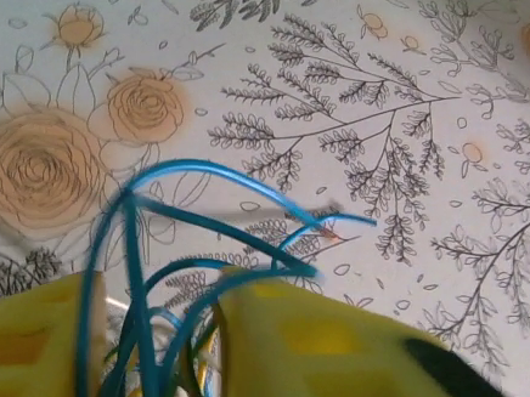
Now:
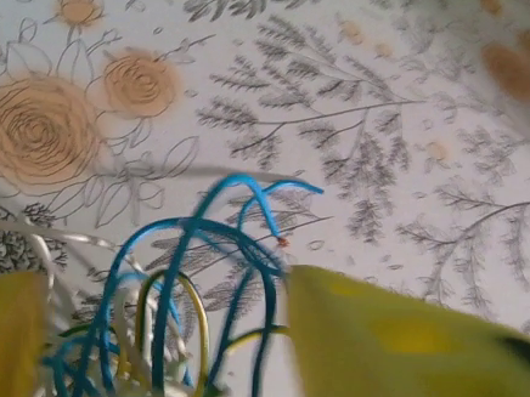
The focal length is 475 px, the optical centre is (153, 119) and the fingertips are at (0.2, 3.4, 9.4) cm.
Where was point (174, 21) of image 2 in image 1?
[180, 32]
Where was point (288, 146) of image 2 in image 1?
[308, 161]
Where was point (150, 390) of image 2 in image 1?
out of view
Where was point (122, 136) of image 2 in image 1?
[128, 167]
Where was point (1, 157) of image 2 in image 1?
[2, 201]
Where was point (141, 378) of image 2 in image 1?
out of view
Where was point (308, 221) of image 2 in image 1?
[332, 244]
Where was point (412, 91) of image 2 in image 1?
[444, 87]
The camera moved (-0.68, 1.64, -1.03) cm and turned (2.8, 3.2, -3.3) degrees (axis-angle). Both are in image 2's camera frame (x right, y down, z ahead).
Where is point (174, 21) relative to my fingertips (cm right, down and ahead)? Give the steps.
In image 1: (180, 32)
Lens distortion: small
Corrected for the turn = (180, 32) rotated by (-2.8, -3.2, 3.3) degrees = (158, 57)
Parallax in y = 57 - 21 = 36 px
Pixels from centre = 57 - 119 = -62 px
Depth = (focal length × move down - pixels from centre × move ahead) / parallax = (475 × 1.64 - (-62) × (-1.03)) / 36 = (779 - 63.86) / 36 = 715.14 / 36 = 19.9 cm
Right of the camera = (x - centre x) × depth / focal length = (174 - 153) × 19.9 / 475 = 0.9 cm
Down from the camera = (y - centre y) × depth / focal length = (21 - 119) × 19.9 / 475 = -4.1 cm
Offset = (right, down, depth) - fingertips = (0.9, -4.1, 19.9) - (0.2, 3.4, 9.4) = (0.7, -7.5, 10.5) cm
Between the fingers? no
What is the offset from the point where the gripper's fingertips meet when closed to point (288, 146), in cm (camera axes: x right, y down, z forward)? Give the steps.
In image 1: (308, 161)
Lens distortion: small
Corrected for the turn = (308, 161) rotated by (-2.8, -3.2, 3.3) degrees = (277, 192)
Parallax in y = 192 - 146 = 46 px
Pixels from centre = 192 - 119 = 73 px
Depth = (focal length × move down - pixels from centre × move ahead) / parallax = (475 × 1.64 - 73 × (-1.03)) / 46 = (779 - (-75.19)) / 46 = 854.19 / 46 = 18.6 cm
Right of the camera = (x - centre x) × depth / focal length = (288 - 153) × 18.6 / 475 = 5.3 cm
Down from the camera = (y - centre y) × depth / focal length = (146 - 119) × 18.6 / 475 = 1.1 cm
Offset = (right, down, depth) - fingertips = (5.3, 1.1, 18.6) - (0.2, 3.4, 9.4) = (5.1, -2.3, 9.2) cm
Between the fingers? no
